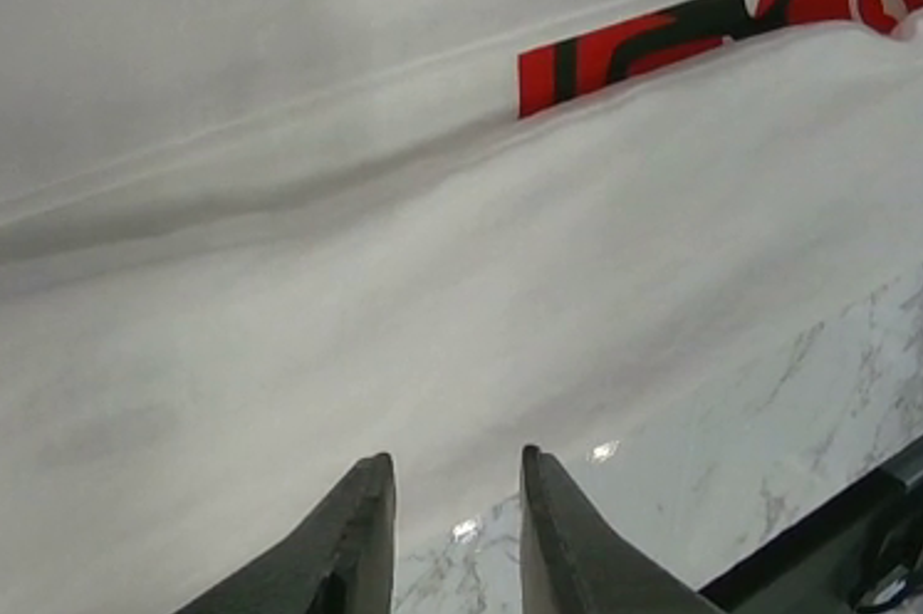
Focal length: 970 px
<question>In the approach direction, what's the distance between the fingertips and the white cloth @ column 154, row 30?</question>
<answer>2.6 inches from the fingertips.</answer>
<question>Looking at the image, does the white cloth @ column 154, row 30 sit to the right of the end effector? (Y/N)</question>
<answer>N</answer>
